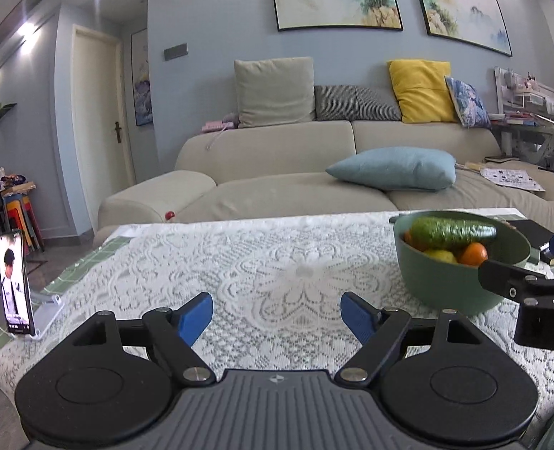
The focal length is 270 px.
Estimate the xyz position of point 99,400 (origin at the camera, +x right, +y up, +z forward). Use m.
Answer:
(-0.039, -0.038, 0.039)

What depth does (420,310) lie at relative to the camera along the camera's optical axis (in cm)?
27.8

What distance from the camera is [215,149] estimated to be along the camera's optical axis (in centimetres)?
138.9

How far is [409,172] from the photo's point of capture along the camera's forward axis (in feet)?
2.528

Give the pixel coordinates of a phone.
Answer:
[14,282]

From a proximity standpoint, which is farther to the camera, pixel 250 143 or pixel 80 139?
pixel 80 139

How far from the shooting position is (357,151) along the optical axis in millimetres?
1318

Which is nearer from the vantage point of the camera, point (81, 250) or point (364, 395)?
point (364, 395)

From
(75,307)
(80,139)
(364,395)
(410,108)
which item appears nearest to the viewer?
(364,395)

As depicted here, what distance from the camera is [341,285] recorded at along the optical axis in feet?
1.177

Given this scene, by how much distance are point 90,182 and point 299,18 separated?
7.436ft

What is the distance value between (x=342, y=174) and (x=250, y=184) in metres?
0.367

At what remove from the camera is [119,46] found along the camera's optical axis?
221.8cm

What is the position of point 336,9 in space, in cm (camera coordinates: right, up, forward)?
(36.0, 132.0, 120.7)

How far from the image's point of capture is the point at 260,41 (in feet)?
4.429

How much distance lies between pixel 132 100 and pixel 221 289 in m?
3.016

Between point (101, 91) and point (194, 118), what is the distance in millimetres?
1653

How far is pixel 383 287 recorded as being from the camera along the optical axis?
33.9 cm
